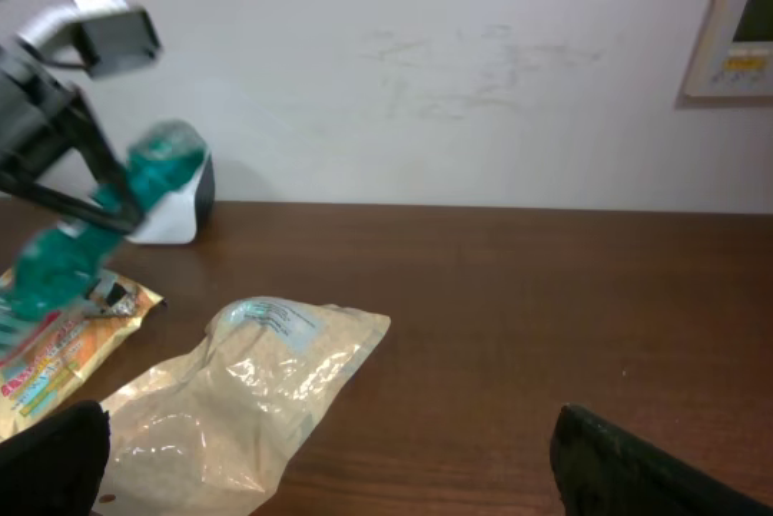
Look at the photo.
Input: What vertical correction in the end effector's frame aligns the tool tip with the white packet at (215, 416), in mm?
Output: 123 mm down
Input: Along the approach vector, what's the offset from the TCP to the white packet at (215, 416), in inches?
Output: about 5.2 in
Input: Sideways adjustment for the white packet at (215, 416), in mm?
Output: 65 mm to the left
